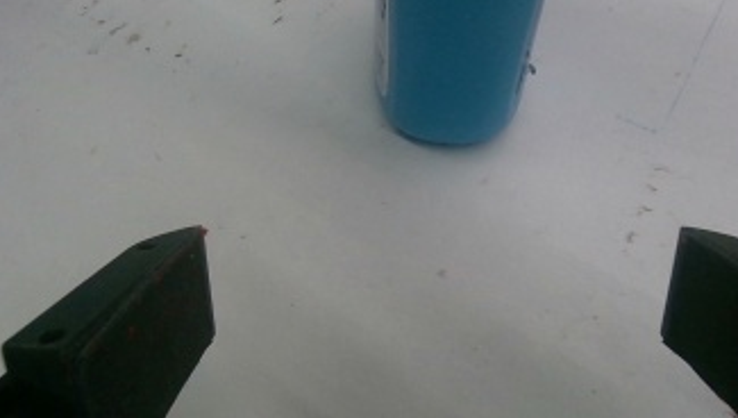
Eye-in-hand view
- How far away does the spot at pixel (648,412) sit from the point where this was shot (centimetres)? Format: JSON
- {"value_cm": 15.2}
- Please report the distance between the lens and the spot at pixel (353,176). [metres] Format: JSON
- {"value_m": 0.205}
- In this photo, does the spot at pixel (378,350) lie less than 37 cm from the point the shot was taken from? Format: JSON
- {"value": true}
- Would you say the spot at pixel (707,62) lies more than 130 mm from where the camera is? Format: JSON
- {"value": true}
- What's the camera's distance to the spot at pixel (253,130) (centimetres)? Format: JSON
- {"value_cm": 22.0}
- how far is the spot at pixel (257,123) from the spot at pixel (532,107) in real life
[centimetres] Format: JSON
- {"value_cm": 12.1}
